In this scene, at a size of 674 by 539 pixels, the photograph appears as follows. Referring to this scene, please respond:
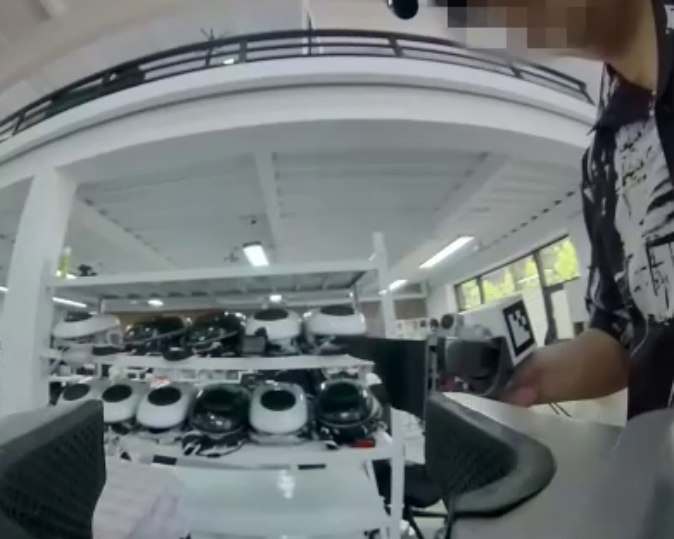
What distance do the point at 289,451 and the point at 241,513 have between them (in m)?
0.50

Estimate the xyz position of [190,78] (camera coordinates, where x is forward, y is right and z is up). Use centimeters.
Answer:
(124.8, -83.5, 122.1)

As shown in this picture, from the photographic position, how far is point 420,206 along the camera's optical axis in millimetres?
3123

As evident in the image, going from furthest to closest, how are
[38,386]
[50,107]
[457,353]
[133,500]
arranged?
1. [50,107]
2. [38,386]
3. [133,500]
4. [457,353]

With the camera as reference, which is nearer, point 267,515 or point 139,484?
point 139,484

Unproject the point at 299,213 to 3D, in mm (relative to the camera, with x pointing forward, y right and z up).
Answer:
(2939, -408, 645)

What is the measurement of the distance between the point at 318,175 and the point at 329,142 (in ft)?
2.51

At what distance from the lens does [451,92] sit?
1.59 m

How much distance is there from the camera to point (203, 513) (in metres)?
0.92

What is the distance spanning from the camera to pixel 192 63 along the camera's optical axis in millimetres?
1715

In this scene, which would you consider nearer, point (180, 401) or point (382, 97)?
point (180, 401)

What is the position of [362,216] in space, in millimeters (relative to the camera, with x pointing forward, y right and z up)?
(3217, 313, 637)

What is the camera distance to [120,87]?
5.202 ft

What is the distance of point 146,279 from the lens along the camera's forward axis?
1116 mm

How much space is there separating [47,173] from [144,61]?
1481 mm

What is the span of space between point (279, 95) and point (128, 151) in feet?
3.31

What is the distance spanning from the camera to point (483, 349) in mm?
255

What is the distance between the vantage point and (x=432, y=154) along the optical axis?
2.25 meters

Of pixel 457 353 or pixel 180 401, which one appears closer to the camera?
pixel 457 353

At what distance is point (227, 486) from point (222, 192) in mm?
2444

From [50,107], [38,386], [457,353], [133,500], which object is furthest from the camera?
[50,107]

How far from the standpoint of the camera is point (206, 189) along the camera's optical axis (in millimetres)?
2218

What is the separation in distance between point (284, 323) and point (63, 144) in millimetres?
2049
